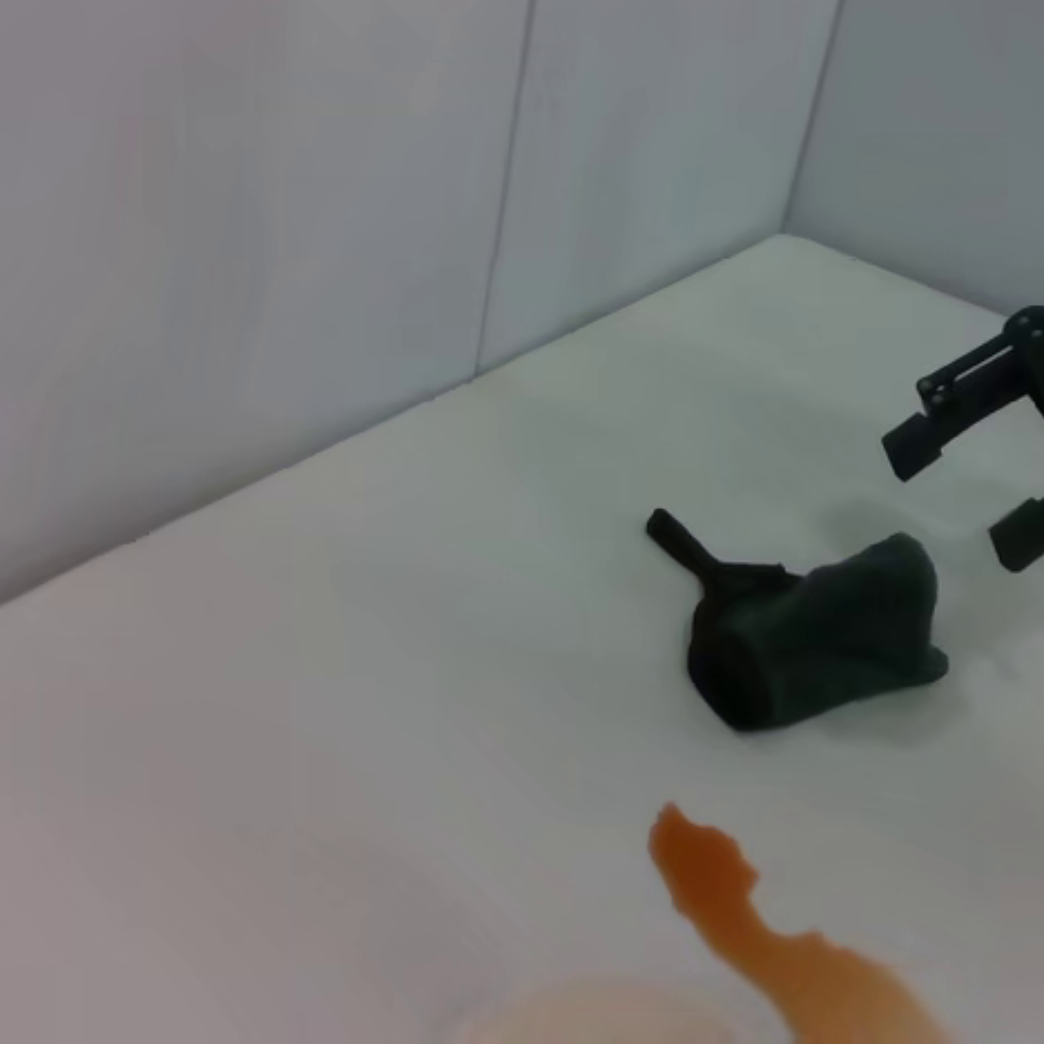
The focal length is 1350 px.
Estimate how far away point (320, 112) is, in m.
0.510
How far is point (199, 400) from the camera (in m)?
0.520
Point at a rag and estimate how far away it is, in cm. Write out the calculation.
Position in the image: (819, 632)
Edges: (692, 626), (928, 559)
Apparent size = √((928 - 692)² + (626 - 559)²) = 245 px
Actual size ≈ 10.1 cm
Depth = focal length × actual size / apparent size = 1350 × 10.1 / 245 = 55.7 cm
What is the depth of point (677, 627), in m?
0.547
